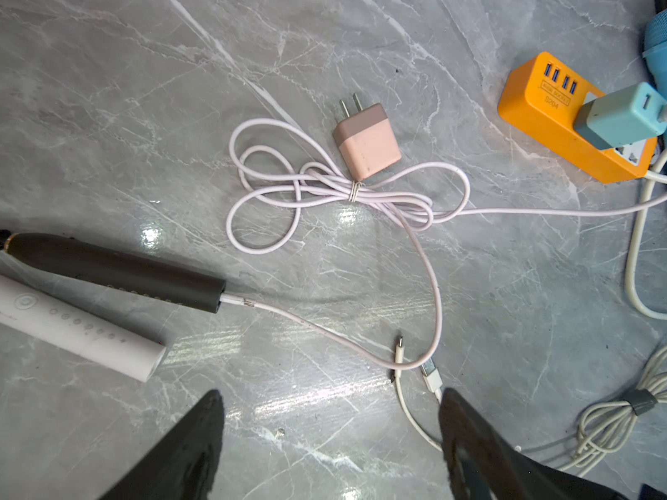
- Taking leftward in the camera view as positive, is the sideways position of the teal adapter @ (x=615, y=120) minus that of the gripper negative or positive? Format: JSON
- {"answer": "negative"}
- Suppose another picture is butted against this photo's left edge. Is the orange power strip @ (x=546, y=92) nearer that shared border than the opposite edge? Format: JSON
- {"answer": "no"}
